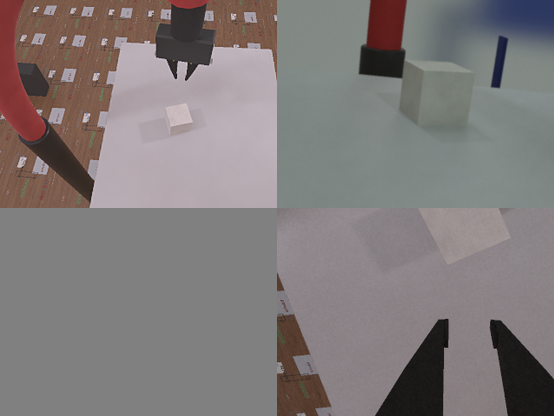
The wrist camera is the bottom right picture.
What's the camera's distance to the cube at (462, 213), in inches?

About 10.8 in.

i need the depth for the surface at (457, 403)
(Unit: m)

About 0.481 m.

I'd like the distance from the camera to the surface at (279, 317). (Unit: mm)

About 1545 mm.

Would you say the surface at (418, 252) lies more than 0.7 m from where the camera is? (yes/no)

No.

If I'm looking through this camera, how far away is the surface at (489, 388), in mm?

About 462 mm.

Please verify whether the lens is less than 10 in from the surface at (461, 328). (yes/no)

No.

